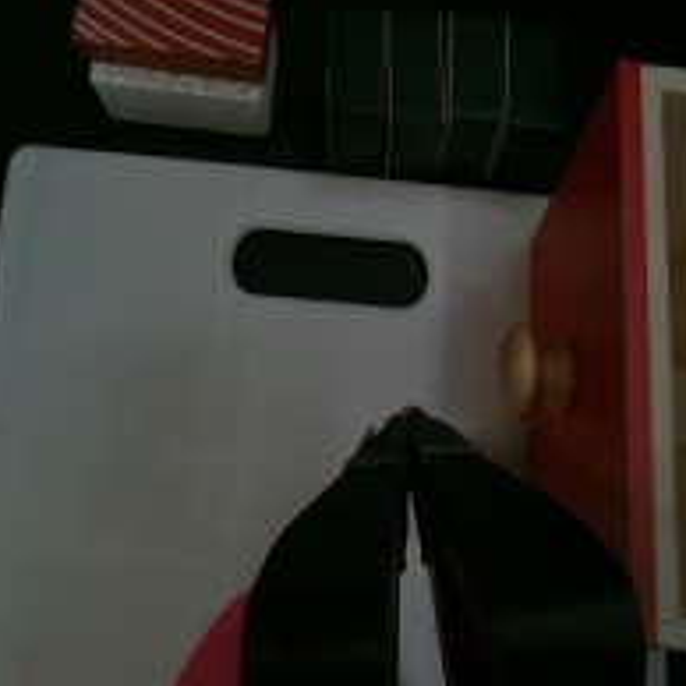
quick check: the point at (464, 291) or the point at (546, 602) closer to cam? Answer: The point at (546, 602).
How far is the white board at (139, 457) from where the picture was taken? (Unit: cm) Answer: 22.1 cm.
what is distance of the point at (365, 185) to the camera
(Unit: cm) Answer: 24.3 cm.
